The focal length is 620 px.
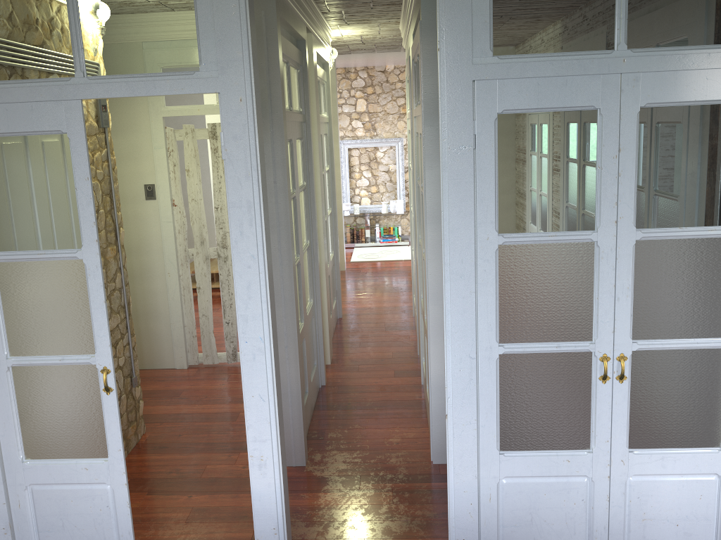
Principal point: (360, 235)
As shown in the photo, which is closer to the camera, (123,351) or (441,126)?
(441,126)

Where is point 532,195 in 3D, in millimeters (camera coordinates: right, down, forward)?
(635, -148, 2300)

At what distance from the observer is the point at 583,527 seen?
8.28 feet

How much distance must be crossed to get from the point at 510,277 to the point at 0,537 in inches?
93.7

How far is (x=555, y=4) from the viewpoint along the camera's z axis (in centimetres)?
218

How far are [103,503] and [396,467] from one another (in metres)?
1.75

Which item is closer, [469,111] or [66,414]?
[469,111]

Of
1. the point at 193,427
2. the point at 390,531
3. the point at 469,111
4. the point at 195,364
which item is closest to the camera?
the point at 469,111

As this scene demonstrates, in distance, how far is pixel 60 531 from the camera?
2635mm

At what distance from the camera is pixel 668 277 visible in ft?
7.65

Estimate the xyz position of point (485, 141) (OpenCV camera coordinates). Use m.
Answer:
(0.45, -0.34, 2.26)

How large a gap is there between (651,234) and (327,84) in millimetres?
4528

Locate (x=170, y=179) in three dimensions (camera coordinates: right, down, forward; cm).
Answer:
(-160, -47, 522)

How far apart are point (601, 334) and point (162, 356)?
164 inches

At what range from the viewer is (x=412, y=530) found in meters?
3.17

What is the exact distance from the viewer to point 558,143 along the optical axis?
7.43ft

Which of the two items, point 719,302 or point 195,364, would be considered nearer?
point 719,302

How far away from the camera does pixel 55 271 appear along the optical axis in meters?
2.44

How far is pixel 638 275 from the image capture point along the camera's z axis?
2335 mm

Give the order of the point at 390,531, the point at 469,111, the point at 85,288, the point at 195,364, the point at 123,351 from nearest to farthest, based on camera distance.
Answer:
the point at 469,111
the point at 85,288
the point at 390,531
the point at 123,351
the point at 195,364

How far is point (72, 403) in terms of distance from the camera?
2.53 metres

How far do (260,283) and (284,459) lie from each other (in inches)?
31.0

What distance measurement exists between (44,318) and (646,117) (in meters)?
2.41
